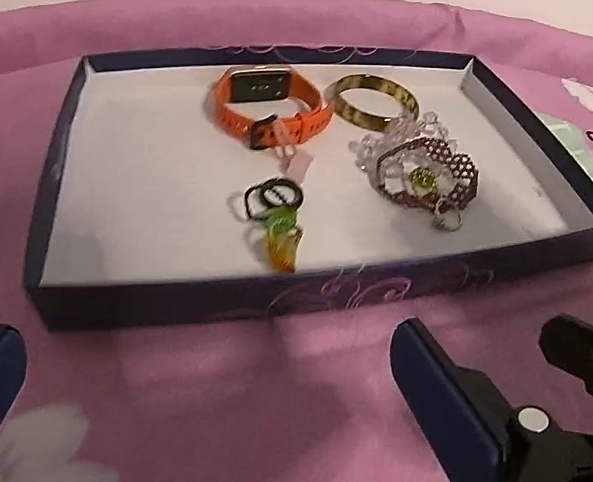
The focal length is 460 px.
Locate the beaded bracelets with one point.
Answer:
(419, 171)

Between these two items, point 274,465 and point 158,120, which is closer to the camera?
point 274,465

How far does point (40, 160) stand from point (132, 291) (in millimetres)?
131

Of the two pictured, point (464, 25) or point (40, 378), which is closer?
point (40, 378)

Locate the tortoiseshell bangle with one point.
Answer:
[376,100]

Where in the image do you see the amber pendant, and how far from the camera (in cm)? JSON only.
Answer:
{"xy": [282, 242], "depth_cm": 19.6}

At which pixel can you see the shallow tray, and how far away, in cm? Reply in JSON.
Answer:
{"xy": [56, 194], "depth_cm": 18.1}

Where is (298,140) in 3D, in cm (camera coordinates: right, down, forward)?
(0.2, -5.7, 25.7)

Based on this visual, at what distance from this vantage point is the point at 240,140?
10.01 inches

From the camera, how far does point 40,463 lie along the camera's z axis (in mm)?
125

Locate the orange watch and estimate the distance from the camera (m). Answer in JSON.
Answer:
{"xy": [265, 102], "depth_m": 0.286}

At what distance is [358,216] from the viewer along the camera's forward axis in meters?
0.229

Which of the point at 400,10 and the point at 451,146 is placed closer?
the point at 451,146

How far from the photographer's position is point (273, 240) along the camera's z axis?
196 millimetres

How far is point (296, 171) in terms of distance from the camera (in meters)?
0.240

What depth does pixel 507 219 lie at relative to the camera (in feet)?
0.803

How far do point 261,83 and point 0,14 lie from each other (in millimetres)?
229

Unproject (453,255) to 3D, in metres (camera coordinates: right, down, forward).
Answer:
(0.065, 0.007, 0.178)

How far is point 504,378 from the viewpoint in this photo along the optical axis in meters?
0.178

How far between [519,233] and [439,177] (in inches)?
2.28

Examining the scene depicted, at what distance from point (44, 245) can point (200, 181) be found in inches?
3.59

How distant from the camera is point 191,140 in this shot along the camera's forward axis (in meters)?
0.249
